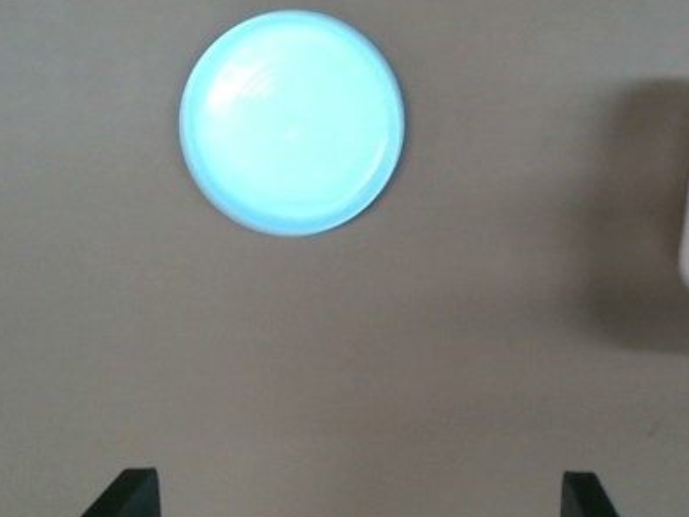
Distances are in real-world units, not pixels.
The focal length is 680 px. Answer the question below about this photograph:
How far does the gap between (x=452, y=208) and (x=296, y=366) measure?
0.205m

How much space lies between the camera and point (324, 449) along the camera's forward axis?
65.5 cm

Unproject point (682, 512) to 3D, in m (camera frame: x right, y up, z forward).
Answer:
(0.346, -0.260, 0.668)

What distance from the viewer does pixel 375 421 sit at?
25.58 inches

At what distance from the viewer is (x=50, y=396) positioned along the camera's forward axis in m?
0.646

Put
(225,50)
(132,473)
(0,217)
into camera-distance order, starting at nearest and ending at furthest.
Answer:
(132,473) → (225,50) → (0,217)

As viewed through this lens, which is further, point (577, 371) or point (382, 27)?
point (577, 371)

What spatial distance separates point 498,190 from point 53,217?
15.47 inches

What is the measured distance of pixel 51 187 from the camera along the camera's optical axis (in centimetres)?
61.0

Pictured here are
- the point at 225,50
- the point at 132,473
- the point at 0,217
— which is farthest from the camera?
the point at 0,217

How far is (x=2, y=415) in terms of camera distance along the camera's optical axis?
25.57 inches

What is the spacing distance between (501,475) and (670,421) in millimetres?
176

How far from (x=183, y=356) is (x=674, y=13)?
539mm

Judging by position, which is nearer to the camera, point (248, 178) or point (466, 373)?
point (248, 178)

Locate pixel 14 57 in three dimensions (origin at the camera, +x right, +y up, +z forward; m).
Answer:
(-0.274, 0.169, 0.590)

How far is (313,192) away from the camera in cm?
60.3

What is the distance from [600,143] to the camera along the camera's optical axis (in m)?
0.599

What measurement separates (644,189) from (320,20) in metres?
0.327

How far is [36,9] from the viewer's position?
1.912 ft

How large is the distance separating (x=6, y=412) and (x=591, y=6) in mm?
641

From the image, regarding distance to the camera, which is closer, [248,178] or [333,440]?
[248,178]

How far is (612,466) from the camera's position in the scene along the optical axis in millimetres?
658

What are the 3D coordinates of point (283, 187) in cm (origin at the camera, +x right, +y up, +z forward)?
(-5.2, 6.2, 60.3)
